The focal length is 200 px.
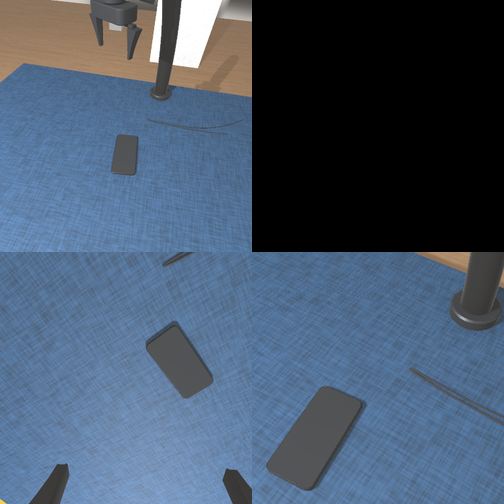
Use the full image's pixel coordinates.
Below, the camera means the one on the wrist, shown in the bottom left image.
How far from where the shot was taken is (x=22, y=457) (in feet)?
1.741

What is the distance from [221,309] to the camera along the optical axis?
0.363 meters

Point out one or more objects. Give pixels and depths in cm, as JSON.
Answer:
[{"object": "phone", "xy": [179, 362], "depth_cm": 39.9}]

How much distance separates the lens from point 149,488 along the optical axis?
1.866 feet

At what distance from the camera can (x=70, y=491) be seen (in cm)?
58.3

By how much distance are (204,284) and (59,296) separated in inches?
10.11

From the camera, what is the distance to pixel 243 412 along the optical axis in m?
0.452

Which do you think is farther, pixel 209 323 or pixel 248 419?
pixel 248 419

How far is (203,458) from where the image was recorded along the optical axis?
0.515m

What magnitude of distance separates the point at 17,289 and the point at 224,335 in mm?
390

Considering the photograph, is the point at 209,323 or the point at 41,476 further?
the point at 41,476

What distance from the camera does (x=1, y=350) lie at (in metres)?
0.409

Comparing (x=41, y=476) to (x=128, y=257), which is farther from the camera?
(x=41, y=476)

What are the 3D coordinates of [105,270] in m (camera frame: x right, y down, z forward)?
(-0.034, -0.184, 0.343)

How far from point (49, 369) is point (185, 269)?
32.2cm

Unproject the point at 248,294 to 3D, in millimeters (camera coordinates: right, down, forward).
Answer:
(218, -149, 350)

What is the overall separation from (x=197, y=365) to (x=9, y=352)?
38.3 centimetres

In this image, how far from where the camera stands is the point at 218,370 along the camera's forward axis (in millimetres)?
412
